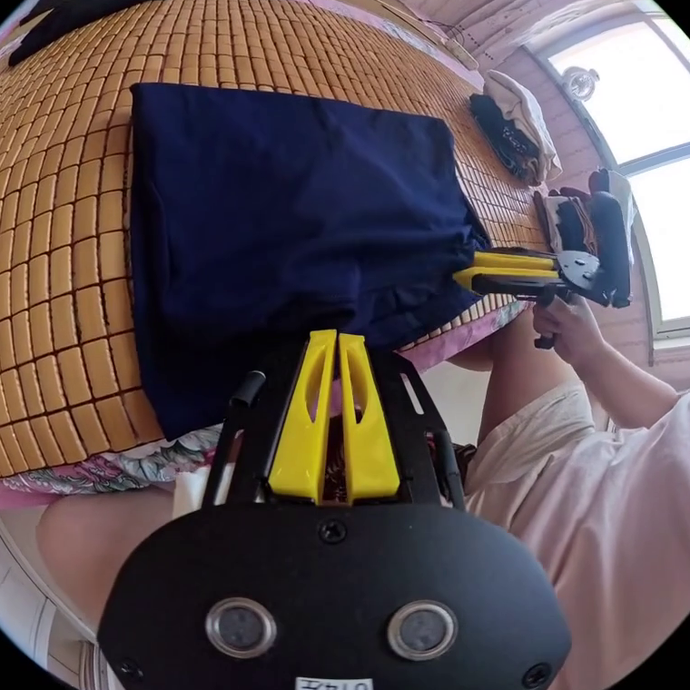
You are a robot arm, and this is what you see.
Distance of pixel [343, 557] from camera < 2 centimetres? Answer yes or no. No
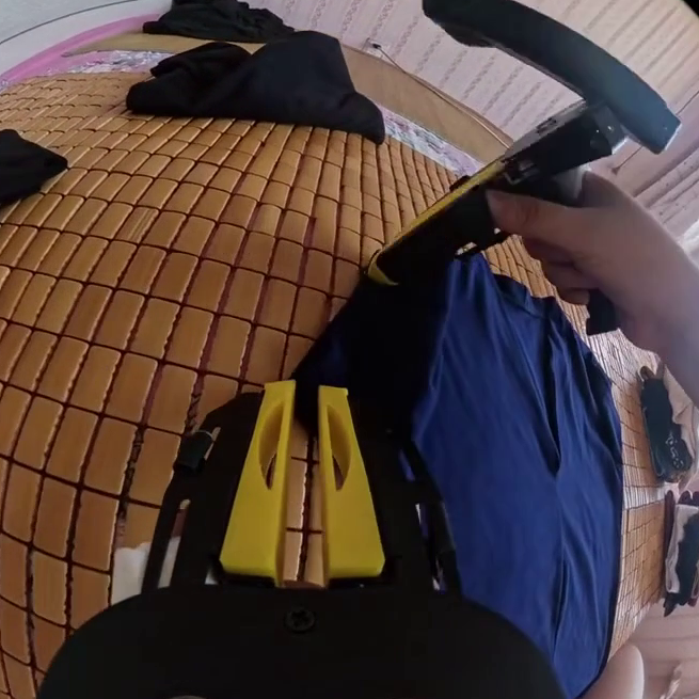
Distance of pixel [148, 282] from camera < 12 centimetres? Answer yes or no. No
